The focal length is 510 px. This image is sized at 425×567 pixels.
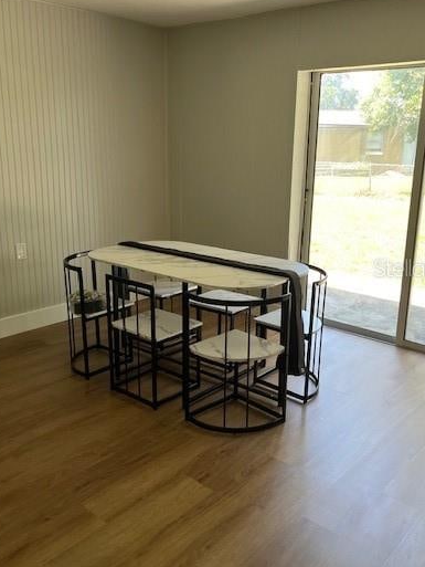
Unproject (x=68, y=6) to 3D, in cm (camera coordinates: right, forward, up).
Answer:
(-110, 386, 212)

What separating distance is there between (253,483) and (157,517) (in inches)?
18.2

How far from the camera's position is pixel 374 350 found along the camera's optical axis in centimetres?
381

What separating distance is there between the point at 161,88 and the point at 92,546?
3990mm

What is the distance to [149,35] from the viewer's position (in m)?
4.55

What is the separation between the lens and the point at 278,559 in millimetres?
1915

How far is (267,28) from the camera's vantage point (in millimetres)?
4023

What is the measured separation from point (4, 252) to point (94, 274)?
2.86ft

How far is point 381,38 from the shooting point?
11.4 ft

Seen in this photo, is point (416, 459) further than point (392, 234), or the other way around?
point (392, 234)

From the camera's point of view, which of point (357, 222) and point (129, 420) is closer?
point (129, 420)

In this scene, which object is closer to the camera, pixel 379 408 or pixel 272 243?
pixel 379 408

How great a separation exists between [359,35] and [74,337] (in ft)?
9.93

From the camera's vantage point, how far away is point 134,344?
391 centimetres

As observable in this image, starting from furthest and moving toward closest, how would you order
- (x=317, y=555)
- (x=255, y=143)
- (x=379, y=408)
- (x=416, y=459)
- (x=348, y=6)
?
1. (x=255, y=143)
2. (x=348, y=6)
3. (x=379, y=408)
4. (x=416, y=459)
5. (x=317, y=555)

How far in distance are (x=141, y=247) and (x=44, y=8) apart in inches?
77.3

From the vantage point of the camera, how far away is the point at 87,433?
271cm

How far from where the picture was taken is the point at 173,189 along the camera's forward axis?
16.4 ft

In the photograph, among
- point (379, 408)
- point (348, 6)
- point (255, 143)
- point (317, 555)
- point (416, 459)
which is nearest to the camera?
point (317, 555)

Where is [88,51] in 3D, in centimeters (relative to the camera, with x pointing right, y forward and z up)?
(-101, 412, 189)

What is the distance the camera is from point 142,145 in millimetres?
4720

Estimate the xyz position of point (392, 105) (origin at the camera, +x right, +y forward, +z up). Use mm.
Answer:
(1304, 3675, 1288)

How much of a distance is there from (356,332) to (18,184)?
114 inches
